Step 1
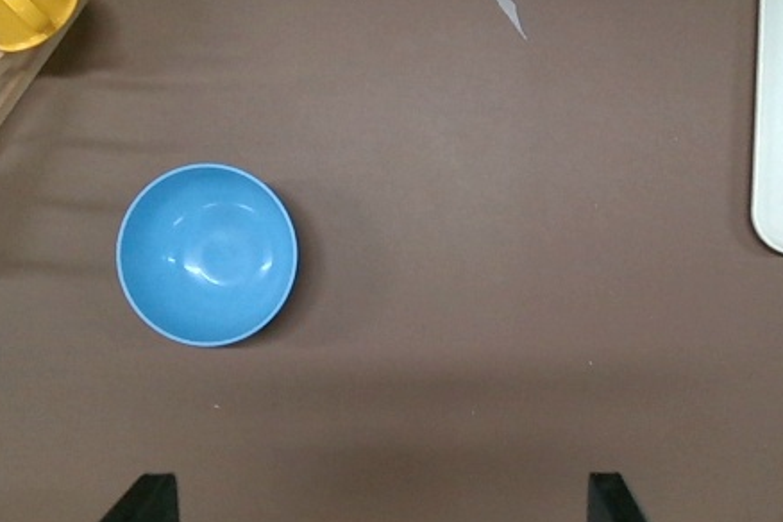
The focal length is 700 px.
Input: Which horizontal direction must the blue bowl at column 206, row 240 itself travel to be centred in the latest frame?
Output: Right.
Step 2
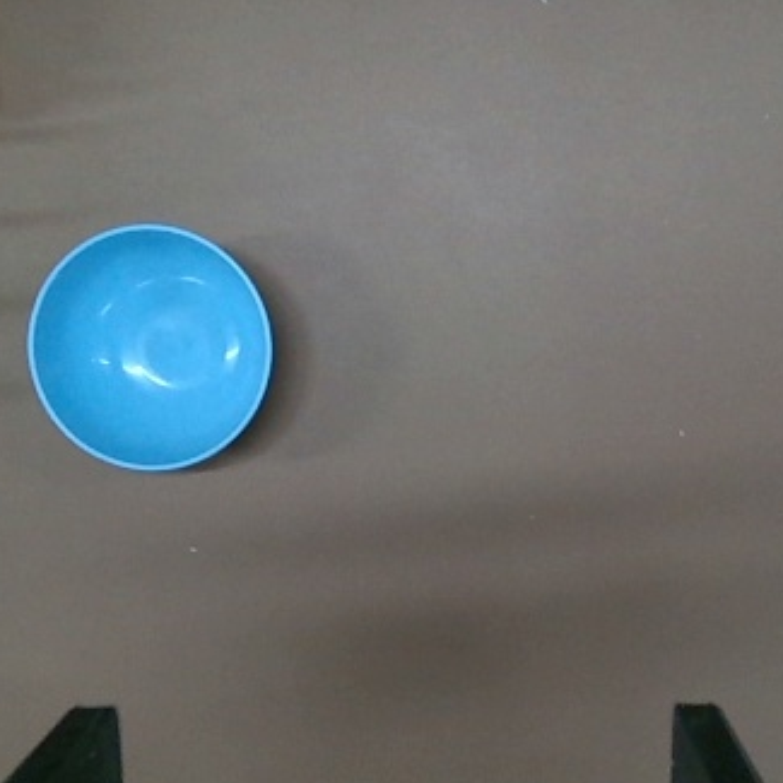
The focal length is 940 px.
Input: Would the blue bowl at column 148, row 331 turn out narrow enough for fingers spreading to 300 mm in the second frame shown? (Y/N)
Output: Y.
